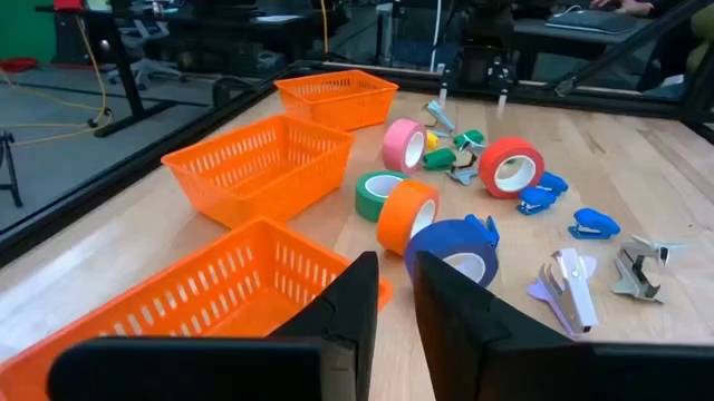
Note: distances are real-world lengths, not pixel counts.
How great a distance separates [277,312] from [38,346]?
125 millimetres

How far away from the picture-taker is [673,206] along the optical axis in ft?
1.26

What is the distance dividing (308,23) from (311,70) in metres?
1.63

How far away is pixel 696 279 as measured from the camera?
0.29m

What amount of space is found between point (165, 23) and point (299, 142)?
6.848ft

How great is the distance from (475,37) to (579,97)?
0.22 meters

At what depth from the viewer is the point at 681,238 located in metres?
0.34

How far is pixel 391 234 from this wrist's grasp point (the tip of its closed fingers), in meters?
0.17

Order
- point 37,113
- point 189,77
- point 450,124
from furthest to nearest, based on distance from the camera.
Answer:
point 189,77 → point 37,113 → point 450,124

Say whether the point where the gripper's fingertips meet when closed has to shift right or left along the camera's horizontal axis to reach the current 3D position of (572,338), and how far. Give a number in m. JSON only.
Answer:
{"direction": "right", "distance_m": 0.134}

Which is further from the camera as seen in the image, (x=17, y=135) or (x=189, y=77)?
(x=189, y=77)

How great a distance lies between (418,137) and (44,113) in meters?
3.51

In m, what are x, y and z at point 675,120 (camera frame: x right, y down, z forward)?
(0.548, -0.145, 0.620)

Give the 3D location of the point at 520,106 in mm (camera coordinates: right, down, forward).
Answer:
(291, -178, 652)

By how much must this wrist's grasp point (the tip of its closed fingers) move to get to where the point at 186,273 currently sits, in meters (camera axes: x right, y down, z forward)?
(-0.113, 0.022, 0.104)

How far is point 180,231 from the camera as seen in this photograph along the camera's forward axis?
1.064 feet

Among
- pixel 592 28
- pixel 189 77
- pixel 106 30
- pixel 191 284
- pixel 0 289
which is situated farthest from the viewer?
pixel 189 77

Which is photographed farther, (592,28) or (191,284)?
(592,28)

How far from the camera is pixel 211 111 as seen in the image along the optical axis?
529mm

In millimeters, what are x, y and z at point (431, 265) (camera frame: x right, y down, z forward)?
(18, 16, 93)

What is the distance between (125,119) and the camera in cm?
264.7

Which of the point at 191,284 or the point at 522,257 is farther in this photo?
the point at 522,257

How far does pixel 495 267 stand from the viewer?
0.24 meters

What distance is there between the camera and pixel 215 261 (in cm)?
22.7

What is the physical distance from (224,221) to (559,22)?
1.19 m

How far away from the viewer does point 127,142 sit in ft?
7.83

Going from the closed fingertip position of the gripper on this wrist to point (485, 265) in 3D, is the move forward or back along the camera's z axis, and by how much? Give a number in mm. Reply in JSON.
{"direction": "forward", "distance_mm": 133}
